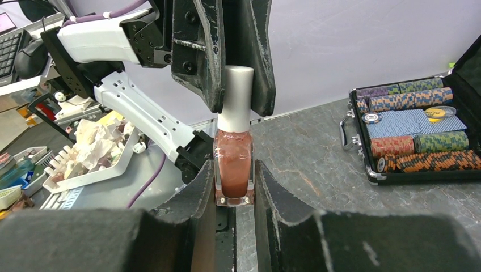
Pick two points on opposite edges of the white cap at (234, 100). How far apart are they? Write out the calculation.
Physical size ≈ 3.1 cm
Edges: (232, 131), (238, 66)
Size in the image = √((238 - 232)² + (131 - 66)²) = 65 px
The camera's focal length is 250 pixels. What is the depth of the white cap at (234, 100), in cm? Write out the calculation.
Depth = focal length · physical size / size in the image = 250 · 3.1 / 65 = 11.9 cm
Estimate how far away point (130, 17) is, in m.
0.292
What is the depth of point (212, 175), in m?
0.115
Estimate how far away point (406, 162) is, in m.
0.416
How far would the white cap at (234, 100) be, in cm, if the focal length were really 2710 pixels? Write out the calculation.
Depth = focal length · physical size / size in the image = 2710 · 3.1 / 65 = 129.2 cm
